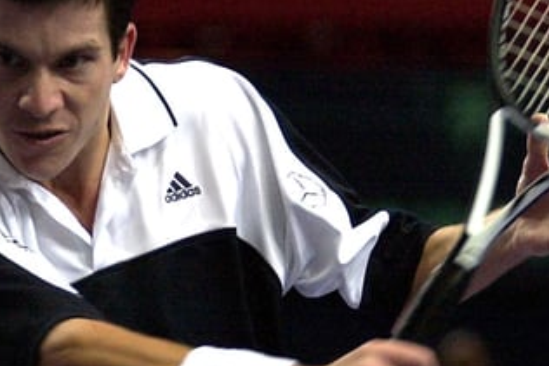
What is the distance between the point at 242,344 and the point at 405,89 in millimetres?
11849

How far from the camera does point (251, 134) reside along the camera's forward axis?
7430mm

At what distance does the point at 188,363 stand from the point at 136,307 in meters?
0.79

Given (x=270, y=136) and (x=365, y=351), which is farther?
(x=270, y=136)

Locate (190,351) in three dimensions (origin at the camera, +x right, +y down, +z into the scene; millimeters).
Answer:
(-118, 235, 6307)

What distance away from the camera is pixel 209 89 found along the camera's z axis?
7.47 m

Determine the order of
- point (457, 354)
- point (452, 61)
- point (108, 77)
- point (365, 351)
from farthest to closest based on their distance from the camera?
point (452, 61), point (457, 354), point (108, 77), point (365, 351)

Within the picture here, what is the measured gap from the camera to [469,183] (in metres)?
18.9

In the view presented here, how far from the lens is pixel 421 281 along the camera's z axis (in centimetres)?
758

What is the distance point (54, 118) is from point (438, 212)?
40.2ft

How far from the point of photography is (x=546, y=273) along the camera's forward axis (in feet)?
63.4

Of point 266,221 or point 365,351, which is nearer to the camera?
point 365,351

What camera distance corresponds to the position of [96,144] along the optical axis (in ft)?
23.7

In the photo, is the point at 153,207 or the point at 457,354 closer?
the point at 153,207

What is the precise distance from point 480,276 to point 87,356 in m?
1.27

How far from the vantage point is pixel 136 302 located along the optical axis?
23.1ft

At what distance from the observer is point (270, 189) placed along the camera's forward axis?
24.3 feet

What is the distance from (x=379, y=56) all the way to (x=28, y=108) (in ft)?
50.7

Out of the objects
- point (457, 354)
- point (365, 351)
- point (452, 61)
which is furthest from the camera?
point (452, 61)

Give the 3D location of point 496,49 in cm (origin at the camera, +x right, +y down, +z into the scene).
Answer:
(38, -23, 771)

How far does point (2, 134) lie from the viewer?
6812 mm

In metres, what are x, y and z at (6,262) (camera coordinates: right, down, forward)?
(-0.40, 0.12, 6.75)

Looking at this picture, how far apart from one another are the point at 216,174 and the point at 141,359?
40.4 inches
